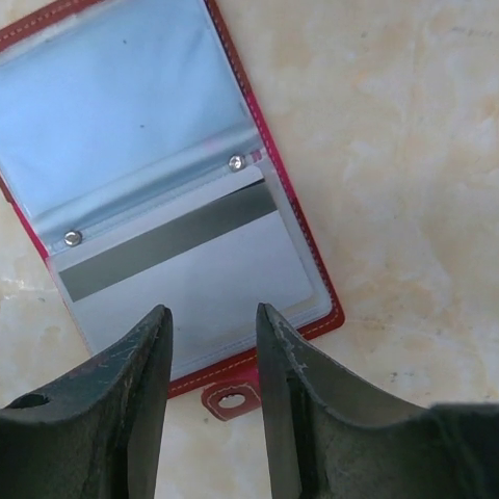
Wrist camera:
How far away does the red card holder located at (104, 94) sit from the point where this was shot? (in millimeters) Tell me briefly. 164 millimetres or so.
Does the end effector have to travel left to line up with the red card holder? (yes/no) Yes.
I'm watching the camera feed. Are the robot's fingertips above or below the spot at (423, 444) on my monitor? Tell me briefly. In the shot, the robot's fingertips are above the spot at (423, 444).
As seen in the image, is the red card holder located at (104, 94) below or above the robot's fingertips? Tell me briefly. In the image, the red card holder located at (104, 94) is above the robot's fingertips.
